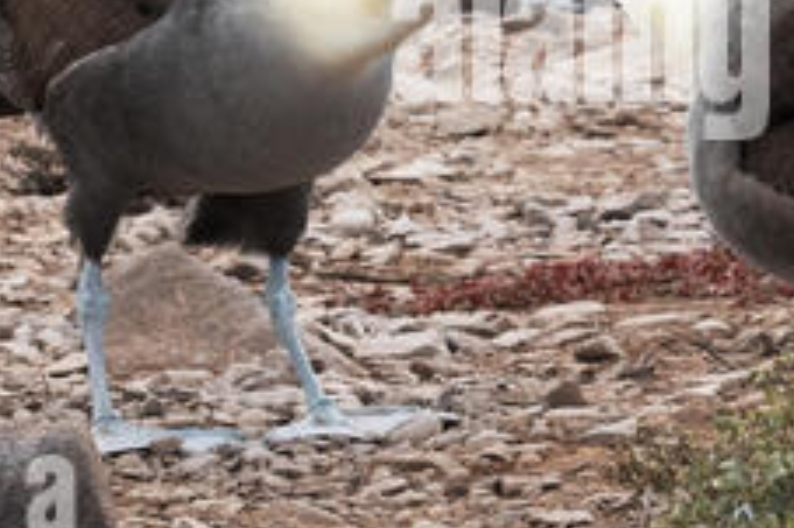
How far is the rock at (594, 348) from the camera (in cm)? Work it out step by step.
Edge pixels: (572, 353), (620, 349)
Real size ≈ 12.5 cm
Apparent size = √((620 − 572)² + (353 − 349)²) = 48 px
Focal length ≈ 2780 px
Distance = focal length × real size ÷ apparent size = 2780 × 12.5 ÷ 48 = 724.0 cm
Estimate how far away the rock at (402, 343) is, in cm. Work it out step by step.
Edge pixels: (356, 350), (447, 345)
Real size ≈ 24.6 cm
Apparent size = √((447 − 356)² + (350 − 345)²) = 91 px
Distance = focal length × real size ÷ apparent size = 2780 × 24.6 ÷ 91 = 751.5 cm
